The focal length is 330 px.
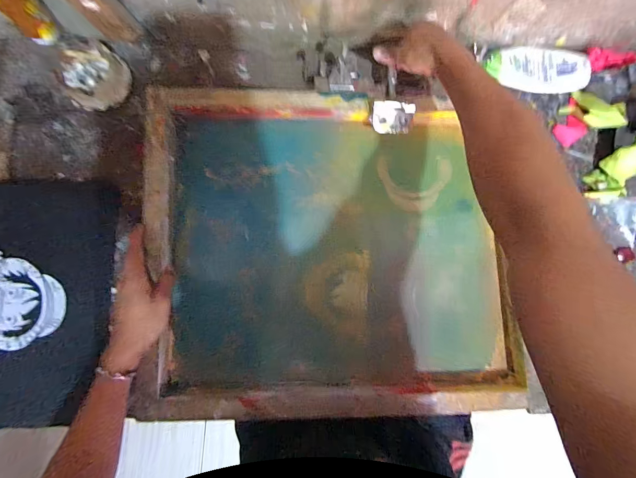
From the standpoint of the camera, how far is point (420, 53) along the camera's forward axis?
16.42 inches

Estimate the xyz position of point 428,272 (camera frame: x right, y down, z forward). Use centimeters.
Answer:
(16.9, 5.2, 50.8)

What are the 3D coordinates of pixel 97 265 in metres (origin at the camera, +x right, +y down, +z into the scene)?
(-0.315, 0.038, 0.474)

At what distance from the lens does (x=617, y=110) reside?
51.2cm

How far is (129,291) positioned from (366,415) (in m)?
0.349

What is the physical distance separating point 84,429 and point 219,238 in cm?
27.3

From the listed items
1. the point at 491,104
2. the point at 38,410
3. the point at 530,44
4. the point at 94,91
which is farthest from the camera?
the point at 530,44

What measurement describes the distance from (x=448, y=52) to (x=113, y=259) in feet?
1.692

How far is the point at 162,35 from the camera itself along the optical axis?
0.541 m

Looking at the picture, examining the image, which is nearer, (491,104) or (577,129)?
(491,104)

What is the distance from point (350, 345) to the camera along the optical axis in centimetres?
47.7

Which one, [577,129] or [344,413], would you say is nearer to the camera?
[344,413]

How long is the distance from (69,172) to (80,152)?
0.033 m

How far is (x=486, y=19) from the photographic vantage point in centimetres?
49.8

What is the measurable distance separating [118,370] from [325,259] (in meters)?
0.301

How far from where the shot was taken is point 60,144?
49.7cm

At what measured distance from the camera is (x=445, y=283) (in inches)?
20.14

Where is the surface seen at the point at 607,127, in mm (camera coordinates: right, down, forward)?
(455, -174, 521)

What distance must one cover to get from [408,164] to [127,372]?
48.2 cm

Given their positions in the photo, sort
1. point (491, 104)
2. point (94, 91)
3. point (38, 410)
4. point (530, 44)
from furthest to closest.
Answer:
point (530, 44), point (94, 91), point (38, 410), point (491, 104)

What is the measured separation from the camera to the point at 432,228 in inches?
20.21

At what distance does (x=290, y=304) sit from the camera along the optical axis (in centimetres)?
48.6

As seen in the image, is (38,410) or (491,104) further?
(38,410)
